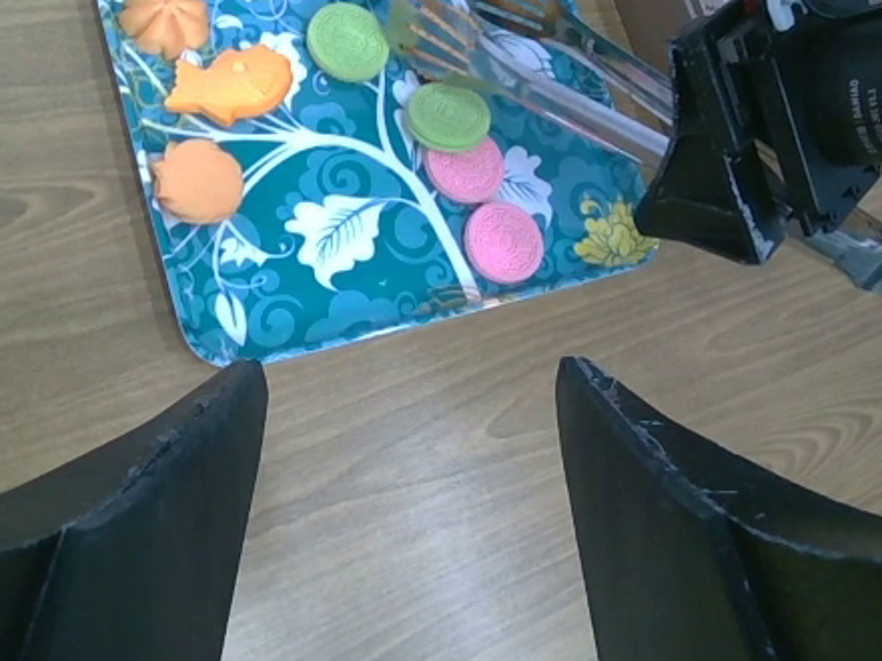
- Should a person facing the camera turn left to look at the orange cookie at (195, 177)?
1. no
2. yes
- 1
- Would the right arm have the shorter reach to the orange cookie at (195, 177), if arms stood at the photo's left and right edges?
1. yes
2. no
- 2
